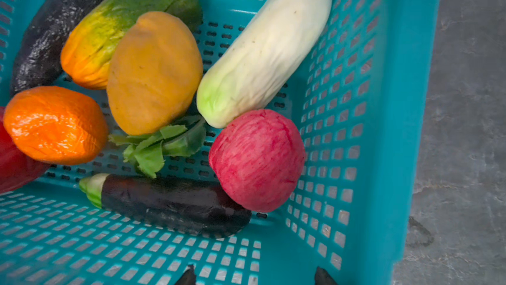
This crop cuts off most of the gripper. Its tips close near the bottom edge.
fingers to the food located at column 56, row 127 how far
approximately 17.0 cm

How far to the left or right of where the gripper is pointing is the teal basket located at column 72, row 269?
left: 10.0 cm

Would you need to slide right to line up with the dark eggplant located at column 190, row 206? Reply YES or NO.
NO

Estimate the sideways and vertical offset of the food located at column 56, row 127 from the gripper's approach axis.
left: 14.2 cm, then up: 4.7 cm

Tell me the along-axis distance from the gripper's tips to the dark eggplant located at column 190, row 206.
approximately 6.2 cm

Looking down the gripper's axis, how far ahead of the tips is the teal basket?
approximately 1.4 cm

